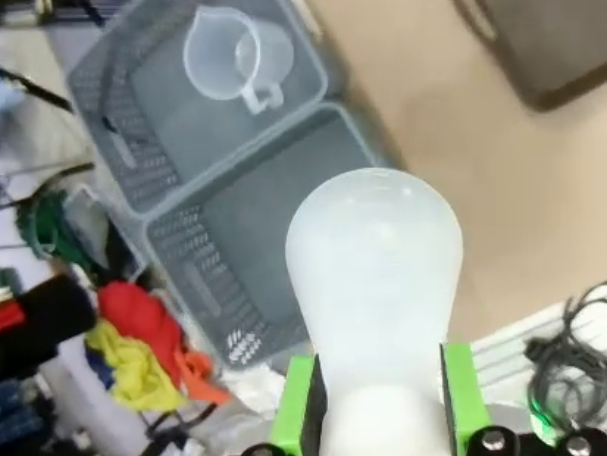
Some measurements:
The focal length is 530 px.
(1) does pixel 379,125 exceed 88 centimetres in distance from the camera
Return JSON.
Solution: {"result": false}
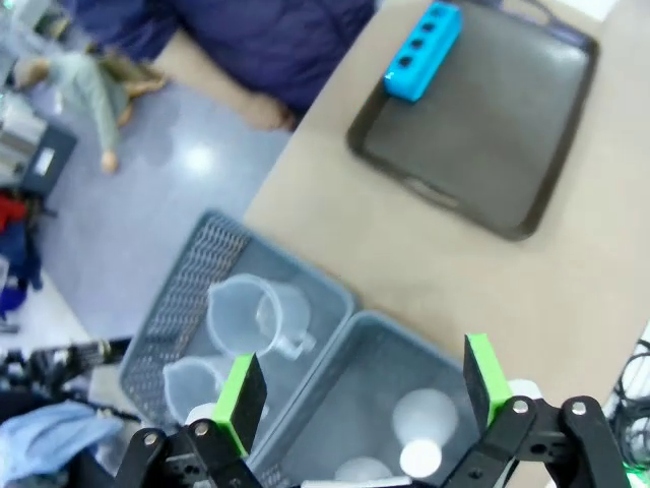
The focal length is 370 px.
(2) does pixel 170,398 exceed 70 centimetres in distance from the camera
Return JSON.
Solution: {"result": false}
